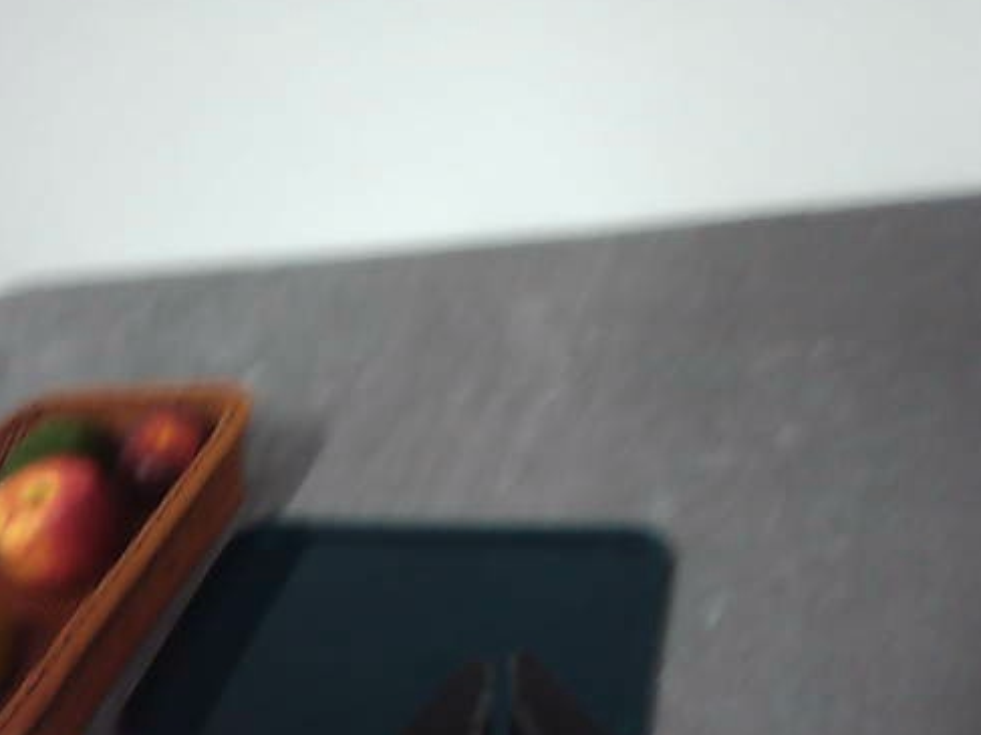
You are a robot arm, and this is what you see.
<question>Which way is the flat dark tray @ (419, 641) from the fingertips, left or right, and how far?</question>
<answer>1.5 inches left or so.</answer>
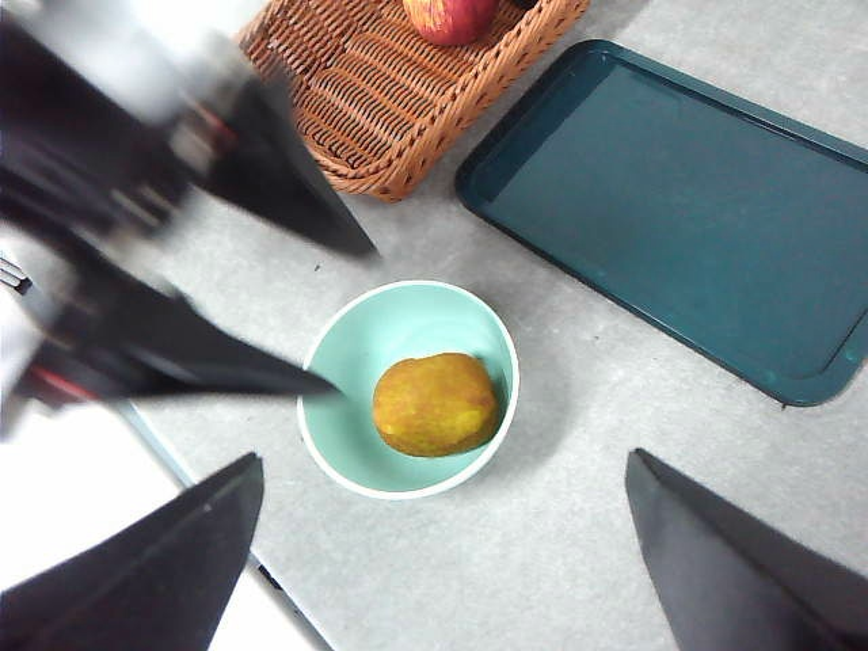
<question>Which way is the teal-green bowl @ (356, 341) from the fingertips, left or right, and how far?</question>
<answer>2.1 inches left or so.</answer>
